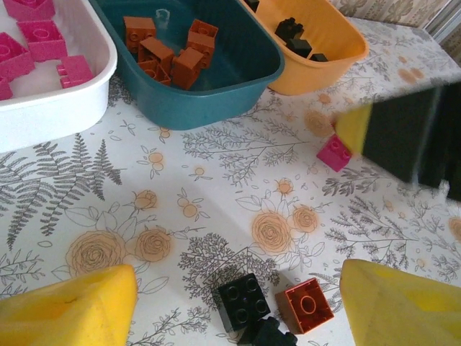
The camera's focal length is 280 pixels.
To get the tool pointing straight at the pink block at (45, 41), which way do I go and by how much (inches)?
=> Left: 7.0 inches; up: 2.7 inches
To point the jaws dead-on at the small orange-red block at (305, 309), how much should they move horizontally and vertically in the end effector's frame (inches)?
=> Right: 2.1 inches; down: 4.7 inches
teleop check: sideways distance from claw to the pink lego at (333, 154) (inches)?
=> Right: 4.4 inches
fingers to the floral-printed table cover at (210, 205) how far
Give it in inches.
=> Approximately 6.5 inches
From the fingertips, how far forward (along the gripper axis) is the pink block at (45, 41) (inches)?
=> Approximately 8.6 inches
fingertips to the small orange-red block at (305, 309), forward component along the approach axis only (inches)?
=> Approximately 3.2 inches
